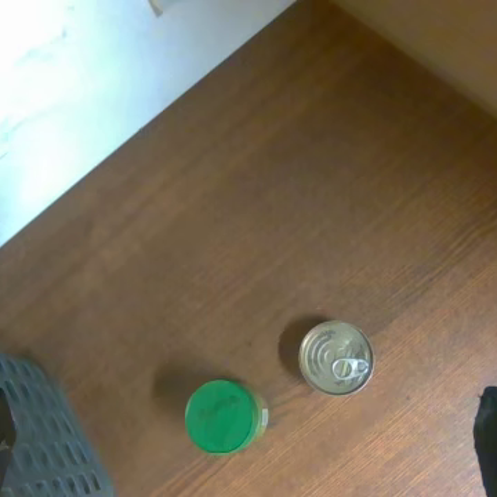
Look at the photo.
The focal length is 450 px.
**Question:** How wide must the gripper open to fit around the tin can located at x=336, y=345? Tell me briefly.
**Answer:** The tin can located at x=336, y=345: about 73 mm.

